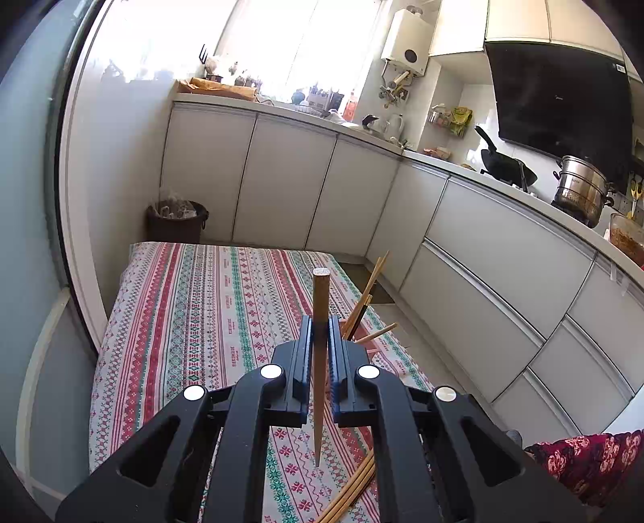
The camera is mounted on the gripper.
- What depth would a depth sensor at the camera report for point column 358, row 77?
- 1453 mm.
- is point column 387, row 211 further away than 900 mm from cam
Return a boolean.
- True
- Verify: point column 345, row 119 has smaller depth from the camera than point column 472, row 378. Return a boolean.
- False
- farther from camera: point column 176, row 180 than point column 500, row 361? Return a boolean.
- True
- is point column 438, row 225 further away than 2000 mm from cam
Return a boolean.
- False
